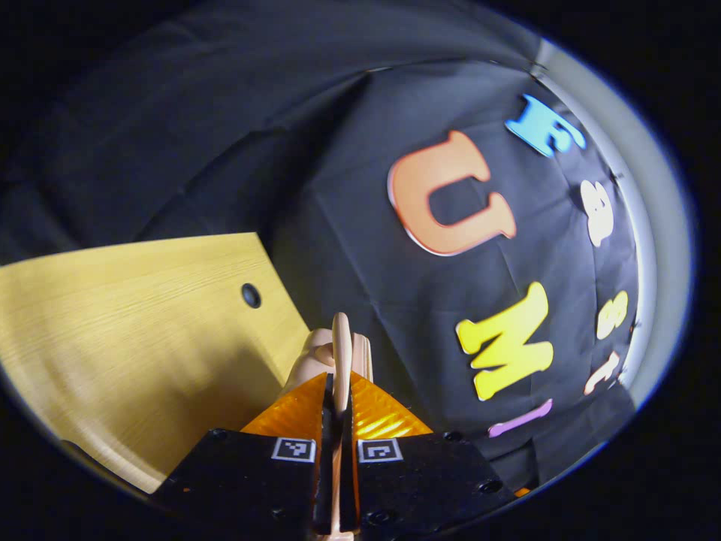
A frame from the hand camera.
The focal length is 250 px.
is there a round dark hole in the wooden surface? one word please yes
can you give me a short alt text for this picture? A fisheye view of a gripper in front of a black cloth with colourful letters on it, next to a light wooden surface.
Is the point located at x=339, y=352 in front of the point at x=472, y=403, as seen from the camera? yep
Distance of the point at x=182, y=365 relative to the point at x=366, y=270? 15.4 inches
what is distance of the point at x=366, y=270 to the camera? 19.6 inches
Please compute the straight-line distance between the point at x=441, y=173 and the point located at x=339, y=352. 19.4 inches
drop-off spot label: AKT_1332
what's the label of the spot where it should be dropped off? The drop-off spot is labelled AKT_1332.
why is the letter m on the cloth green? it's yellow, not green
